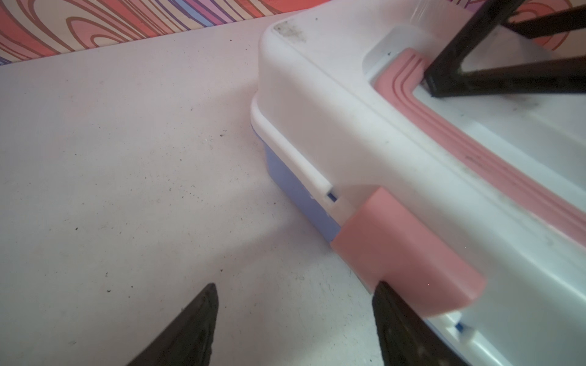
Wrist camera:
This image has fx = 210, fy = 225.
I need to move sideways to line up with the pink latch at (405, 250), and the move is 43 mm right.
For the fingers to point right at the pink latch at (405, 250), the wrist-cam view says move up.
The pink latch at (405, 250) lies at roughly 79 mm from the camera.
